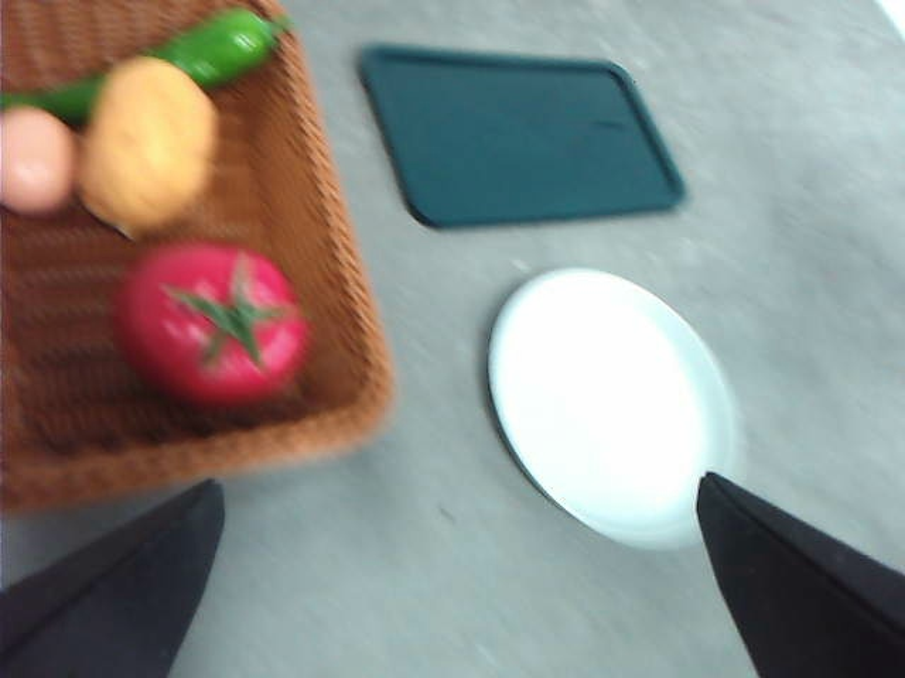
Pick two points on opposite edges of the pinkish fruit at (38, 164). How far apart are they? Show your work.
Physical span ~ 5.1 cm
Edges: (38, 110), (38, 212)
Span in the image = 212 - 110 = 102 px
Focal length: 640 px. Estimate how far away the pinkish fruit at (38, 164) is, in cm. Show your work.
Distance = focal length * physical span / span in the image = 640 * 5.1 / 102 = 32.0 cm
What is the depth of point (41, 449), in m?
0.300
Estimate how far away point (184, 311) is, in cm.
28.0
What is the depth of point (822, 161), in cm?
69.3
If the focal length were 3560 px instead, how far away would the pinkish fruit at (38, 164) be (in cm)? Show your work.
Distance = focal length * physical span / span in the image = 3560 * 5.1 / 102 = 178.0 cm
